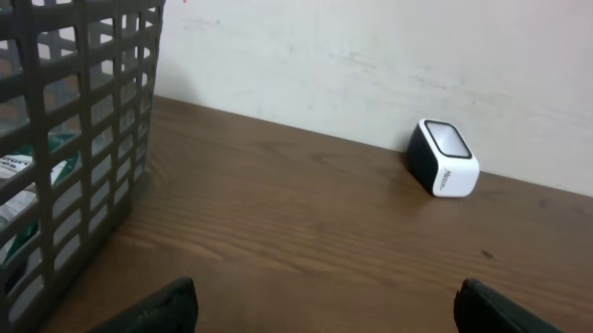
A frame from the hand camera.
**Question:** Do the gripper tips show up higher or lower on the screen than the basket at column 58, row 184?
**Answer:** Lower.

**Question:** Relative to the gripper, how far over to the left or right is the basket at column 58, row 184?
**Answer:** Left 148 mm.

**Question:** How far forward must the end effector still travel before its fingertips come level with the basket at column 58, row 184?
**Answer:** 90 mm.

